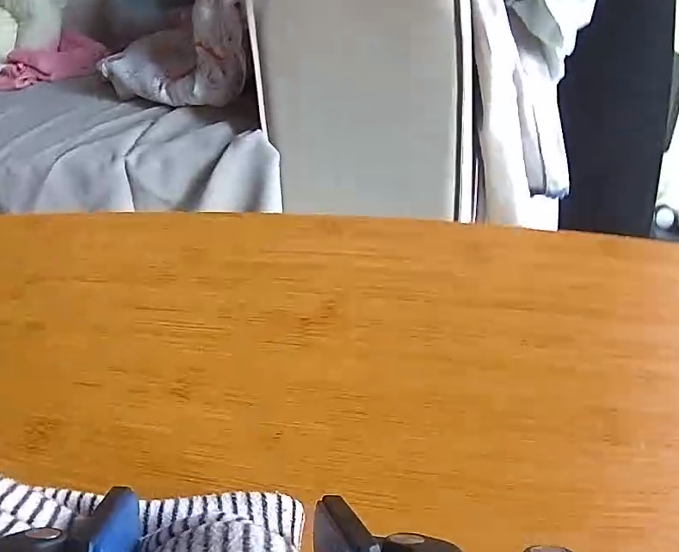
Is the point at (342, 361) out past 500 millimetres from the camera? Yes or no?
no
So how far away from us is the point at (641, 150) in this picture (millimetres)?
roughly 1145 millimetres
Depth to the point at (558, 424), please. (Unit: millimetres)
roughly 225 millimetres
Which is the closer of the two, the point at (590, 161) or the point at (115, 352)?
the point at (115, 352)
